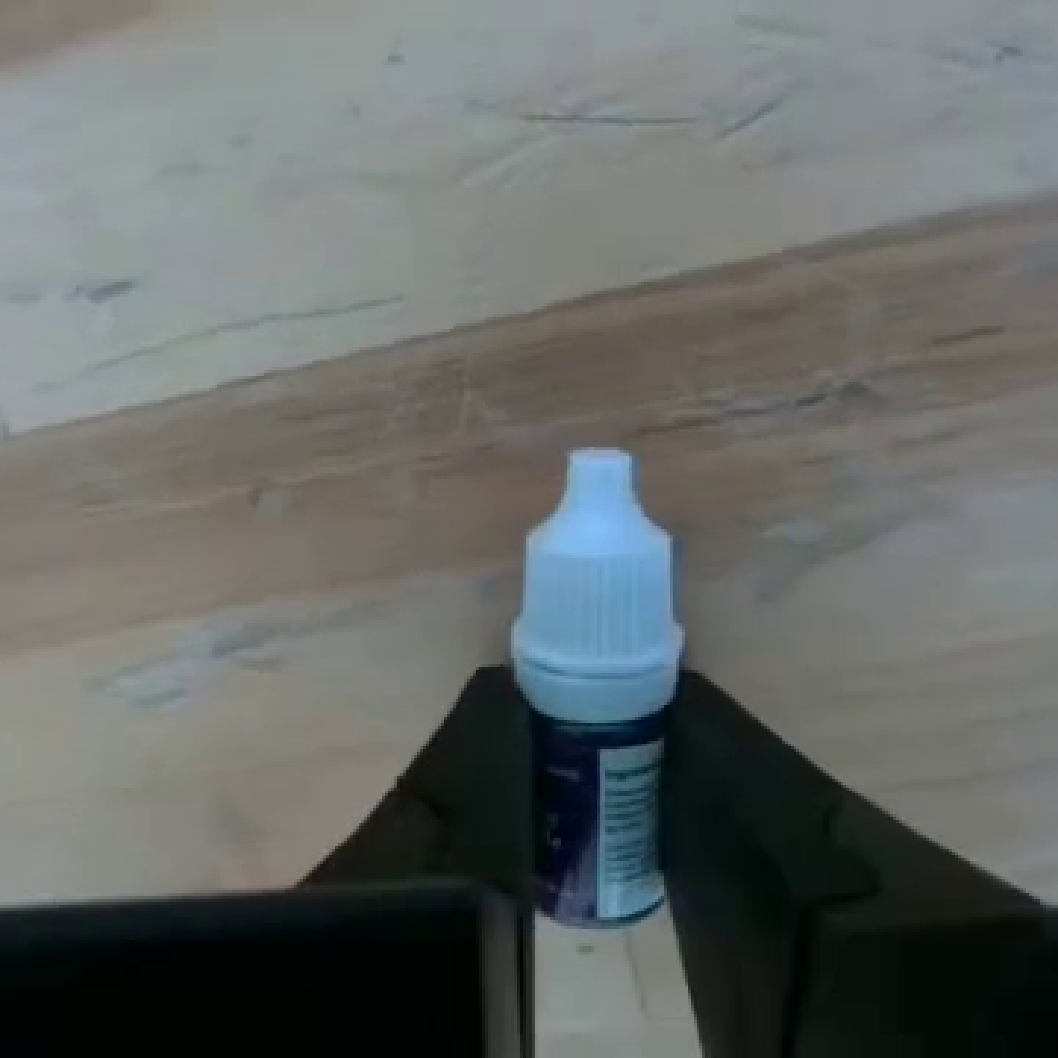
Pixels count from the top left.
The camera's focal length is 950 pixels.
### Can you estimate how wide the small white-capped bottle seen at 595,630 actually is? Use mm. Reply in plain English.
The estimated width of the small white-capped bottle seen at 595,630 is 15 millimetres.

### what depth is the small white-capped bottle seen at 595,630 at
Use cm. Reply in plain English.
From the viewpoint of this photo, the small white-capped bottle seen at 595,630 is 9.1 centimetres away.

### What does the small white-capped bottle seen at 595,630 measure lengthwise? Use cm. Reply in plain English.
From one end to the other, the small white-capped bottle seen at 595,630 is roughly 4.7 centimetres.

